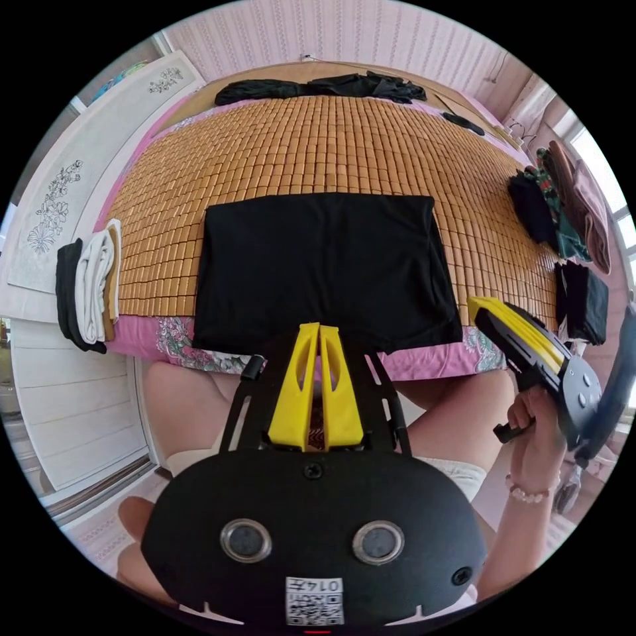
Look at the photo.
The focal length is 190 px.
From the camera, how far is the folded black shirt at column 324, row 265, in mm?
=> Roughly 333 mm
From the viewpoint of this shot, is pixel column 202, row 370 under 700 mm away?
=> Yes
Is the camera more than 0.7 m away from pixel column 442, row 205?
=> No
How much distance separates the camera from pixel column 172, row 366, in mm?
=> Roughly 361 mm
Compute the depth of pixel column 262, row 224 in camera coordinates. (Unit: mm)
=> Roughly 336 mm
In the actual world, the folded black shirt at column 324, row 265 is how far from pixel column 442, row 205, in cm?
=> Roughly 36.3 cm
